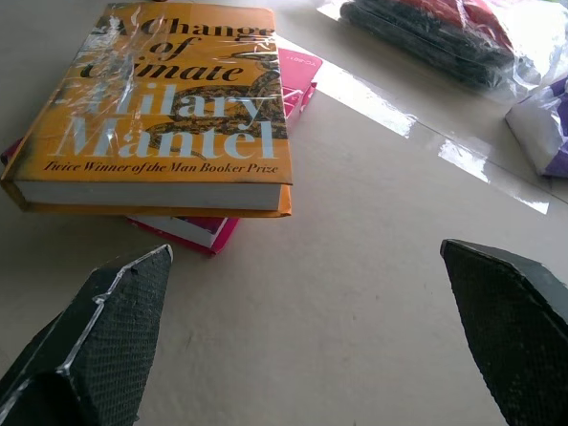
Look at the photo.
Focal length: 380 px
Find the real distance, not the image one, between pixel 280,97 and pixel 530,58.
25.7 cm
How far off is pixel 405,221 from pixel 364,32?
26.4 cm
quick check: pixel 364,32 or pixel 374,319 closer to cam?
pixel 374,319
From where this photo was taken, how far away is pixel 281,113?
21.4 cm
How far is pixel 531,184 to pixel 374,319?
19.3 cm
